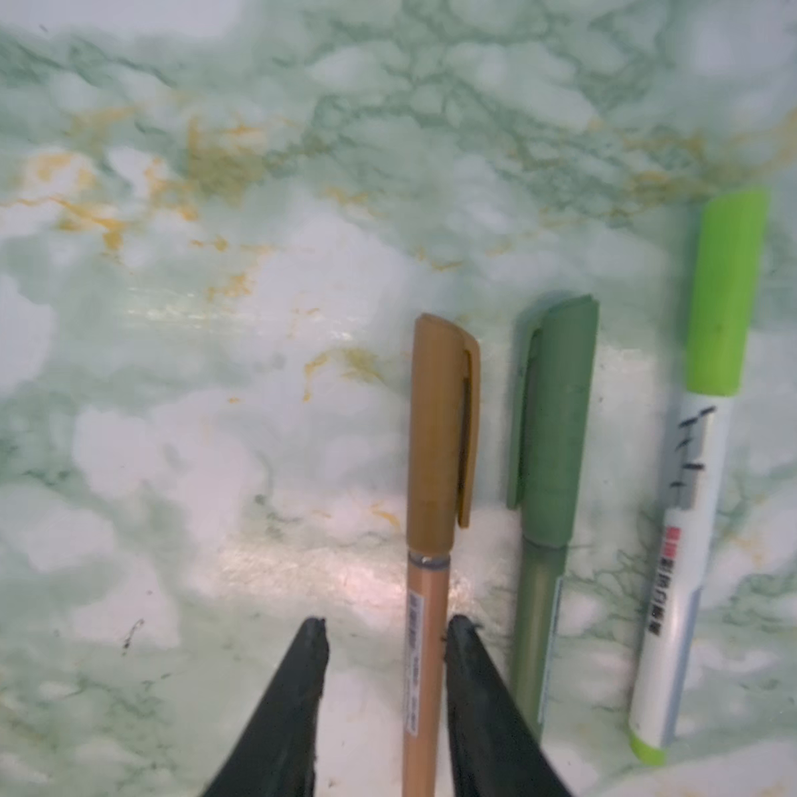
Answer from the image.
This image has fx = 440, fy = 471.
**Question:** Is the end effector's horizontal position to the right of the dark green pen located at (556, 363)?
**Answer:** No

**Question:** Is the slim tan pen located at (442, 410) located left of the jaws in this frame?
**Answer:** No

